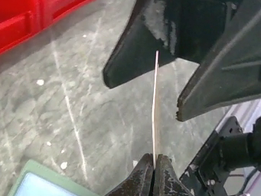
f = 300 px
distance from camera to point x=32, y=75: 34 cm
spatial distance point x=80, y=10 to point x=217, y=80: 30 cm
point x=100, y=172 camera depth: 36 cm
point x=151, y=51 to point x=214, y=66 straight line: 7 cm
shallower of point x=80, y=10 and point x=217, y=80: point x=217, y=80
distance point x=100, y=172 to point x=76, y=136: 5 cm
